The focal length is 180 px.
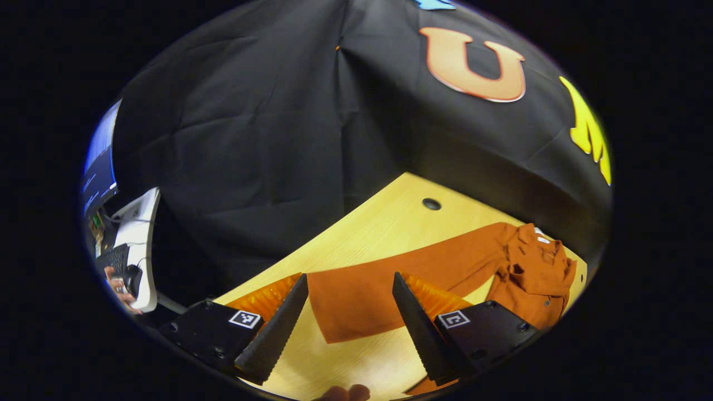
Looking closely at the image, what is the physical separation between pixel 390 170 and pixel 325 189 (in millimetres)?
238

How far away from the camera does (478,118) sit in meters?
0.319

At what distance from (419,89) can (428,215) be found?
374 mm

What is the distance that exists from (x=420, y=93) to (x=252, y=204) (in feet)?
2.113

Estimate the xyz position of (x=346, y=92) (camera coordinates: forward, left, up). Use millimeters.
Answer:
(446, 27, 393)

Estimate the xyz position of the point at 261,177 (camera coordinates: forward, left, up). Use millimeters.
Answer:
(502, 297, 98)

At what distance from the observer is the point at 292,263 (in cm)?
22.7

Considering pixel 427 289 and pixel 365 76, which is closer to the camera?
pixel 427 289

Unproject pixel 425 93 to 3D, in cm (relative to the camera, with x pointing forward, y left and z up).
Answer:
(35.8, -18.4, 33.2)

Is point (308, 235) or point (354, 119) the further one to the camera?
point (308, 235)

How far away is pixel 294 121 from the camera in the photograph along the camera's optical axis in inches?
17.62

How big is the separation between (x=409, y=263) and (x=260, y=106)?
558mm

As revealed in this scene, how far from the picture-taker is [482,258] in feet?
0.839

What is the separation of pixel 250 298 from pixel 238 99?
0.541 meters

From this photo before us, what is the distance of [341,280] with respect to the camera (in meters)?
0.217

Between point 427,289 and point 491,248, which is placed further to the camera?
point 491,248

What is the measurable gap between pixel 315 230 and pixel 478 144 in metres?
0.668

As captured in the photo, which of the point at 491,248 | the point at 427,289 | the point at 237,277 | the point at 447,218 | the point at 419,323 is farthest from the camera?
the point at 237,277

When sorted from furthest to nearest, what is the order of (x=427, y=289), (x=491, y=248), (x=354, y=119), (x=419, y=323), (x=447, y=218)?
(x=354, y=119)
(x=447, y=218)
(x=491, y=248)
(x=427, y=289)
(x=419, y=323)

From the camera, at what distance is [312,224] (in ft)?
2.241

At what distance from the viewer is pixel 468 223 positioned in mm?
351

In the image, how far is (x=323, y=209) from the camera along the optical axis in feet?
2.176

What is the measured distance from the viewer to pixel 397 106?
42.5 cm
